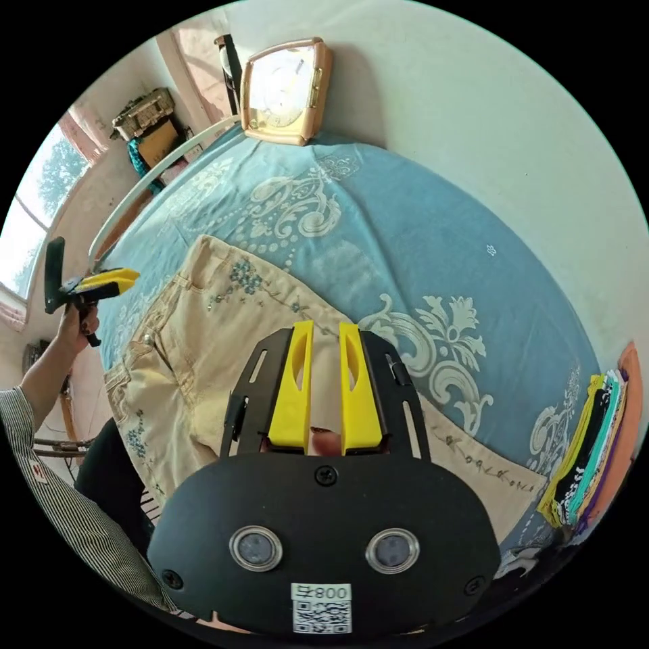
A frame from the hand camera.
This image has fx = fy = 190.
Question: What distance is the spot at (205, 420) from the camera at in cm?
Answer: 19.7 cm

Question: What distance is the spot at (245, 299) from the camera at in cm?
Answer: 25.0 cm

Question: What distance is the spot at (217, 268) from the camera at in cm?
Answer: 26.6 cm

